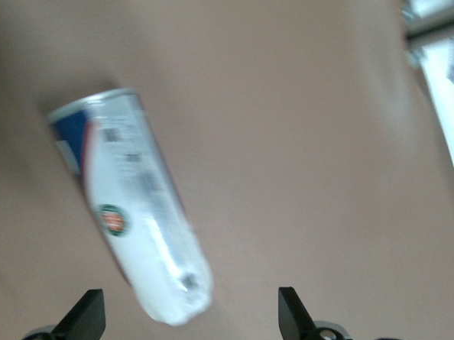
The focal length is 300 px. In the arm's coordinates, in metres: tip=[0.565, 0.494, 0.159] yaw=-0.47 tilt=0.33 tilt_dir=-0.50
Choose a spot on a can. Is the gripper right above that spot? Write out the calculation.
Can: pixel (137, 205)
Going straight down, the gripper lands at: (160, 240)
Offset right in the picture ≈ -0.018 m
Offset up in the picture ≈ 0.033 m
Picture right, in the arm's axes = (cos(yaw), sin(yaw)) = (cos(-0.47), sin(-0.47)) = (0.892, -0.453)
Picture up, in the arm's axes = (-sin(yaw), cos(yaw)) = (0.453, 0.892)
Move = offset right × picture right + offset up × picture up = -0.018 × (0.892, -0.453) + 0.033 × (0.453, 0.892) = (-0.001, 0.038) m
Goal = tip + move = (0.565, 0.494) + (-0.001, 0.038) = (0.564, 0.532) m
Length of the move = √((-0.001)² + 0.038²) = 0.038 m
Lined up (within 0.02 m)? 0.038 ≥ 0.02, so no
